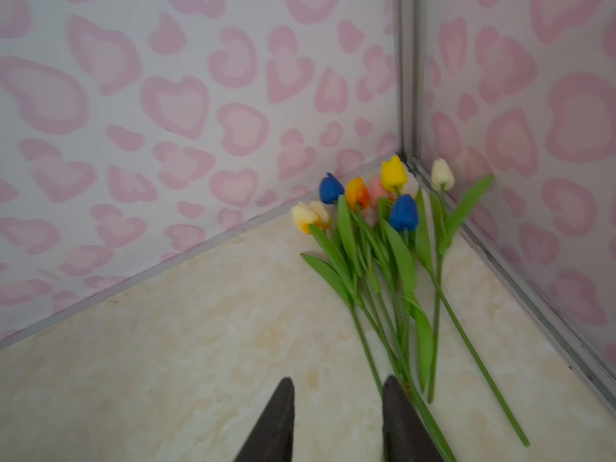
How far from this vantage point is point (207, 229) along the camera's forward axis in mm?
490

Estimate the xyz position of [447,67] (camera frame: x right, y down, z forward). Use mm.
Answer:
(176, -192, 332)

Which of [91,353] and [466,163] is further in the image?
[91,353]

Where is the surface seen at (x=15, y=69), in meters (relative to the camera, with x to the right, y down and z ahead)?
(-0.274, -0.143, 0.294)

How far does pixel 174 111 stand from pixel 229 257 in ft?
0.657

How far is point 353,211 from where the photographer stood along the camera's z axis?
363 millimetres

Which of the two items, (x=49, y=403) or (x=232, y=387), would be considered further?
(x=49, y=403)

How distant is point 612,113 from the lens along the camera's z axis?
185 millimetres

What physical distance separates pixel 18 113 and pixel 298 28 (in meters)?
0.305

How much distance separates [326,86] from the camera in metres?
0.381

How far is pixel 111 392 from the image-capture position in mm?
380

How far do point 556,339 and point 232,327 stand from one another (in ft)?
1.286

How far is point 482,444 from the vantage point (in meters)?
0.232

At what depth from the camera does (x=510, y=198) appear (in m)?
0.316

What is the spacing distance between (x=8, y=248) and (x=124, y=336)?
18.4cm

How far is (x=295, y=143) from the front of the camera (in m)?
0.426

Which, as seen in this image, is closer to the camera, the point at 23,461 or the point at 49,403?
the point at 23,461

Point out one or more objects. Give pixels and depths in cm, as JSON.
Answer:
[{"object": "cream tulip", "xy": [441, 175], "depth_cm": 38.2}, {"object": "loose flowers", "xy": [374, 251], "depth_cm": 33.3}]
